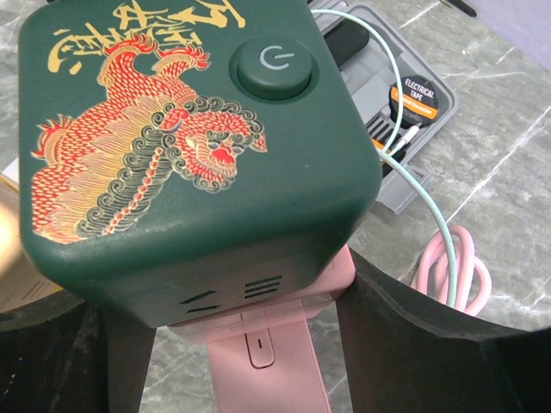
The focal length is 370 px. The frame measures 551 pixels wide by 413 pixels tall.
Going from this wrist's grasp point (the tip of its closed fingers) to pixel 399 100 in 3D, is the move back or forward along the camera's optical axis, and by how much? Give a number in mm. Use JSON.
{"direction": "forward", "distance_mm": 150}

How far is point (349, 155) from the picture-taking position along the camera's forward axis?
0.062 meters

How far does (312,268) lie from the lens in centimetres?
8.8

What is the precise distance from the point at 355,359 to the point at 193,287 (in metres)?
0.062

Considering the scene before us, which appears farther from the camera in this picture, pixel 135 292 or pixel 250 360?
pixel 250 360

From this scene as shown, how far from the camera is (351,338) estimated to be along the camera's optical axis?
0.114 m

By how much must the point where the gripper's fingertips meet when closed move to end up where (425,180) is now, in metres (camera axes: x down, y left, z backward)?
(-0.039, -0.133, -0.159)

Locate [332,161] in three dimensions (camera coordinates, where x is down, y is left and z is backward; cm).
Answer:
(-0.7, -0.9, -6.1)

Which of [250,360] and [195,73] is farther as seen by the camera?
[250,360]

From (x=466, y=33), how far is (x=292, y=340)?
34.0 cm

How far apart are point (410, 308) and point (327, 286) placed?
0.117ft

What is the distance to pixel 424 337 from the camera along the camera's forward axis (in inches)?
2.52

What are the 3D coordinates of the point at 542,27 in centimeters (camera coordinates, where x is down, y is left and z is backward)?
(-16.1, -23.9, -33.8)

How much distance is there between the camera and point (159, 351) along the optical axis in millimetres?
239

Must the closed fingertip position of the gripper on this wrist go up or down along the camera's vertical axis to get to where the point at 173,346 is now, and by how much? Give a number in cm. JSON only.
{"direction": "down", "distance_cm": 7.3}

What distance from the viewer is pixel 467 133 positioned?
1.077 feet

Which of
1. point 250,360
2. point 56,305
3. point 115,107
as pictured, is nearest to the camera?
point 115,107

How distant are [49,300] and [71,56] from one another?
0.056 metres

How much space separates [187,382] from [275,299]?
0.163m

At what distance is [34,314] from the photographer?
7.5 centimetres

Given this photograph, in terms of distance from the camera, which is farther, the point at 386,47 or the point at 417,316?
the point at 386,47

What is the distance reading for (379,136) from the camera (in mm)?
302

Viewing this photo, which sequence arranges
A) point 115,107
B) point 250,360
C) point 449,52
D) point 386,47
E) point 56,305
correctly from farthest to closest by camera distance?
1. point 449,52
2. point 386,47
3. point 250,360
4. point 56,305
5. point 115,107

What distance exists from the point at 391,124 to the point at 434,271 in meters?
0.121

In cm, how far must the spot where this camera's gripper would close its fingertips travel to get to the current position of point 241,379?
5.4

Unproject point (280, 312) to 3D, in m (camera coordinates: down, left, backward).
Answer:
(0.037, -0.002, -0.132)

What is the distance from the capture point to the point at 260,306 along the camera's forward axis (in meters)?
0.117
